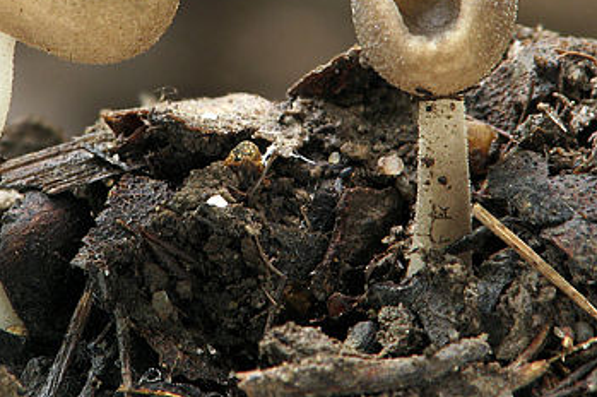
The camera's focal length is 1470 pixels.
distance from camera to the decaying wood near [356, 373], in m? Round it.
Somewhere near 0.10 metres.

